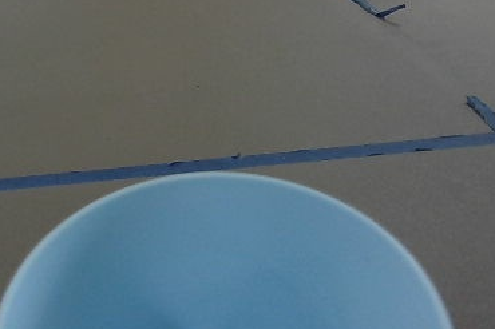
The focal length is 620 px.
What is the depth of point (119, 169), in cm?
29.7
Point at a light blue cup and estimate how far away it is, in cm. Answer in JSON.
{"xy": [204, 280], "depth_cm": 14.6}
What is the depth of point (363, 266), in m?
0.13
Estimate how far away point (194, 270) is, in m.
0.14
